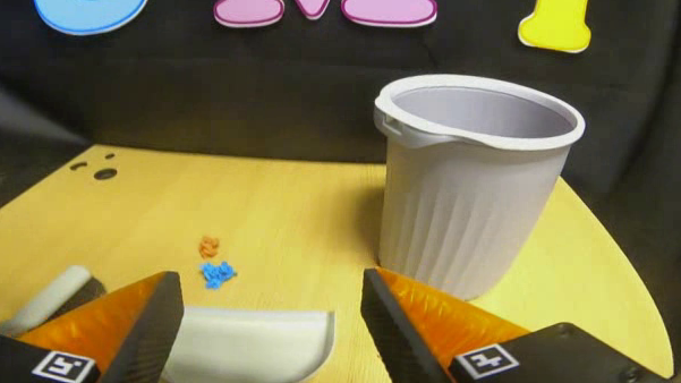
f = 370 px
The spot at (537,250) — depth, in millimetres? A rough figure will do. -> 500
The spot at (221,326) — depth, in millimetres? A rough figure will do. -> 376
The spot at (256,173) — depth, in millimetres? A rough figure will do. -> 678
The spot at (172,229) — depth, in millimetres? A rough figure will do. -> 519
